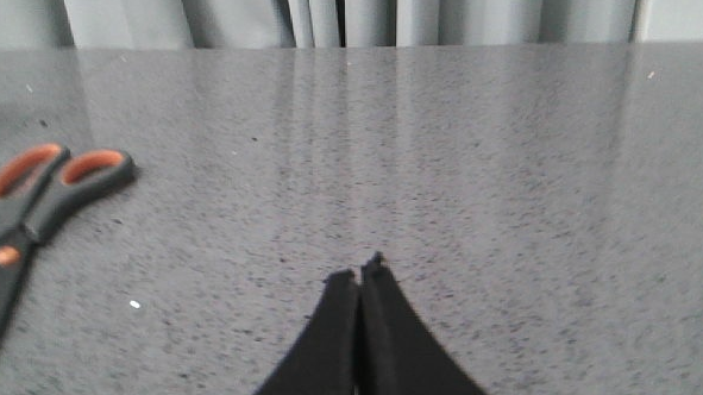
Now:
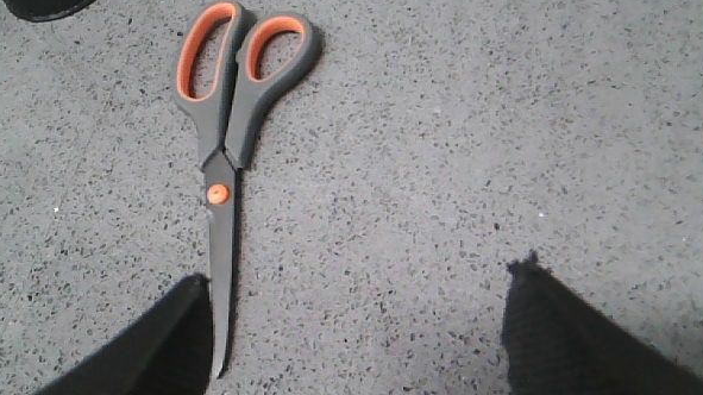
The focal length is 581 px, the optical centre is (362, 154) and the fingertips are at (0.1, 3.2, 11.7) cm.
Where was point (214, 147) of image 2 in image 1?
[12, 227]
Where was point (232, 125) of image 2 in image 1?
[35, 213]
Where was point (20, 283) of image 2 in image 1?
out of view
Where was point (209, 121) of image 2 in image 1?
[13, 211]
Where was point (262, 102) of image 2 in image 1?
[69, 199]
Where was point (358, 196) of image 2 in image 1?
[154, 254]
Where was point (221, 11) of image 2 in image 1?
[46, 150]
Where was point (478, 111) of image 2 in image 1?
[271, 200]
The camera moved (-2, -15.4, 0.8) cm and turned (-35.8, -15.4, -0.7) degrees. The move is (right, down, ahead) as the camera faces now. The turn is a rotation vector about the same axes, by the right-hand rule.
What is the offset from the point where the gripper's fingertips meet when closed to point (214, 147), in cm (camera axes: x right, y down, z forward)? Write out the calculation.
Same point in image 1: (12, 227)
Lens distortion: small
Without the rotation = (12, 227) rotated by (35.8, 15.4, 0.7) degrees = (175, -154)
Shift in y = -154 - 147 = -301 px
Pixels from centre = -154 - 154 = -308 px
Depth = (focal length * move down - pixels from centre * move ahead) / shift = (581 * (-15.4) - (-308) * 0.8) / (-301) = (-8947.4 - (-246.4)) / (-301) = -8701 / (-301) = 28.9 cm
Right of the camera = (x - centre x) * depth / focal length = (214 - 362) * 28.9 / 581 = -7.4 cm
Down from the camera = (y - centre y) * depth / focal length = (147 - 154) * 28.9 / 581 = -0.3 cm
From the fingertips = (right, down, depth) - fingertips = (-7.4, -0.3, 28.9) - (0.1, 3.2, 11.7) = (-7.5, -3.5, 17.2) cm
Between the fingers? no
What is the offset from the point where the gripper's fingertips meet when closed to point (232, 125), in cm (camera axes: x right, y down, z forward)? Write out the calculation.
Same point in image 1: (35, 213)
Lens distortion: small
Without the rotation = (35, 213) rotated by (35.8, 15.4, 0.7) degrees = (193, -171)
Shift in y = -171 - 125 = -296 px
Pixels from centre = -171 - 154 = -325 px
Depth = (focal length * move down - pixels from centre * move ahead) / shift = (581 * (-15.4) - (-325) * 0.8) / (-296) = (-8947.4 - (-260)) / (-296) = -8687.4 / (-296) = 29.3 cm
Right of the camera = (x - centre x) * depth / focal length = (232 - 362) * 29.3 / 581 = -6.6 cm
Down from the camera = (y - centre y) * depth / focal length = (125 - 154) * 29.3 / 581 = -1.5 cm
From the fingertips = (right, down, depth) - fingertips = (-6.6, -1.5, 29.3) - (0.1, 3.2, 11.7) = (-6.7, -4.7, 17.6) cm
Between the fingers? no
